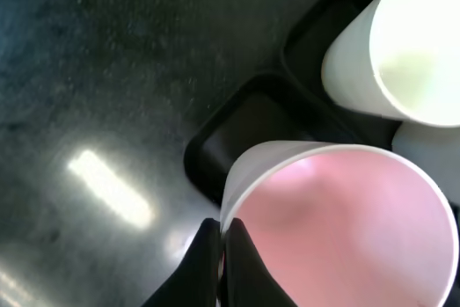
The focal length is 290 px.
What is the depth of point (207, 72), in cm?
21.5
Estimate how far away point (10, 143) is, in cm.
21.2
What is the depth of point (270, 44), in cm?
21.5
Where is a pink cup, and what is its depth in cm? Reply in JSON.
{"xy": [345, 228], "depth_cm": 13.5}
